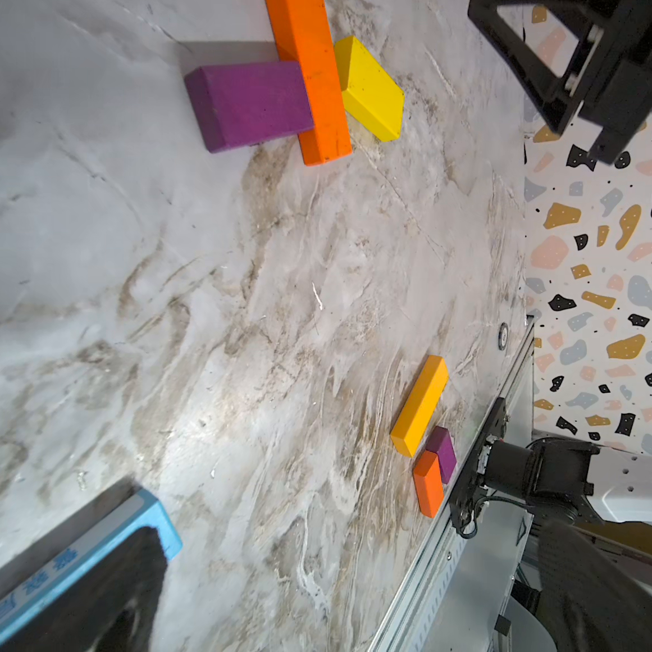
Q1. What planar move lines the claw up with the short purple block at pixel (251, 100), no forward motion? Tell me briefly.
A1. 4.4 cm left and 9.6 cm up, roughly.

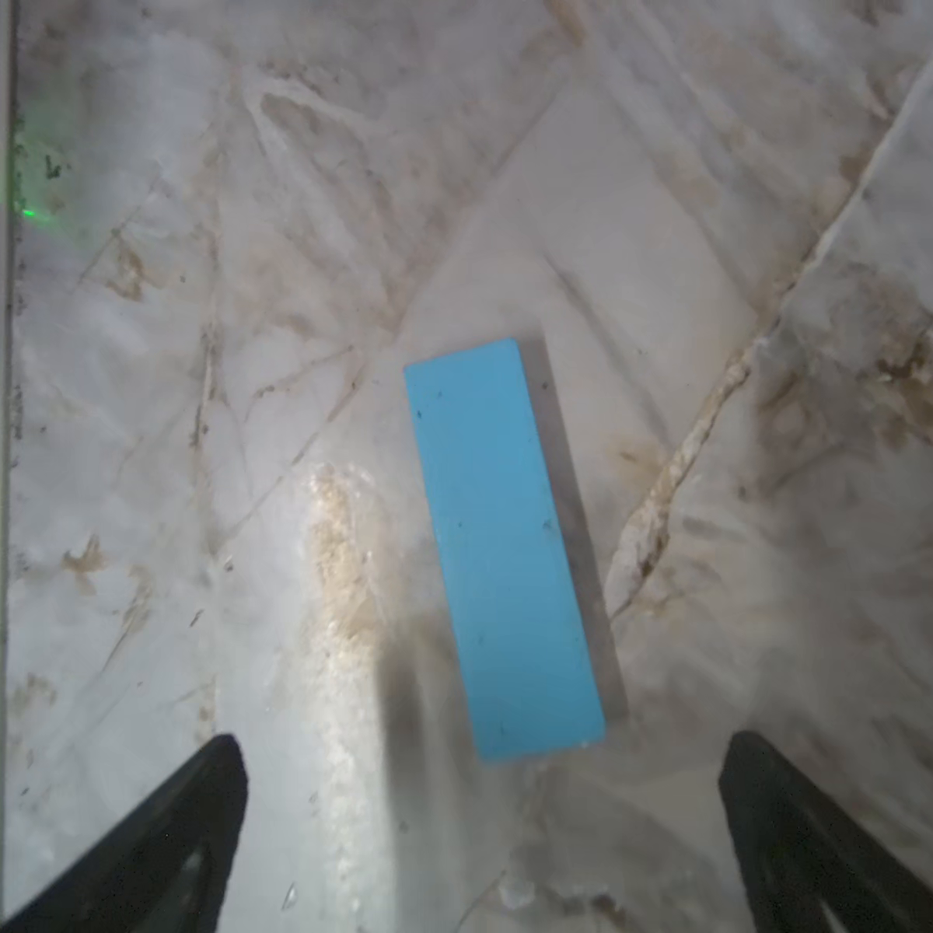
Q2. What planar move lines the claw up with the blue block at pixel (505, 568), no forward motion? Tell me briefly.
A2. 0.3 cm right and 1.6 cm up, roughly.

